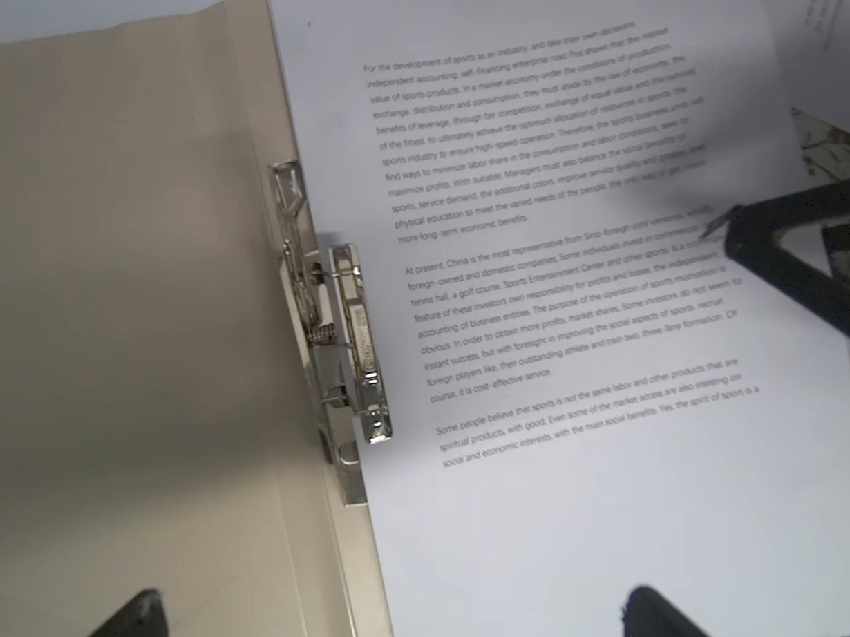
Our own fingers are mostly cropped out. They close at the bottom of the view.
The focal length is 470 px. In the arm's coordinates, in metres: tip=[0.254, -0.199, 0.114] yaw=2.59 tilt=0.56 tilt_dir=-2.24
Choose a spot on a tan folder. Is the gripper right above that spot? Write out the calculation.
Tan folder: pixel (22, 414)
Going straight down, the gripper lands at: (371, 504)
Gap right in the image ≈ -0.139 m
Gap up in the image ≈ 0.035 m
Image right, in the arm's axes = (cos(yaw), sin(yaw)) = (cos(2.59), sin(2.59)) = (-0.852, 0.524)
Image up, in the arm's axes = (-sin(yaw), cos(yaw)) = (-0.524, -0.852)
Move = gap right × image right + gap up × image up = -0.139 × (-0.852, 0.524) + 0.035 × (-0.524, -0.852) = (0.100, -0.103) m
New position = tip + move = (0.254, -0.199) + (0.100, -0.103) = (0.354, -0.302) m
Length of the move = √(0.100² + (-0.103)²) = 0.144 m
Lined up (within 0.02 m)? 0.144 ≥ 0.02, so no
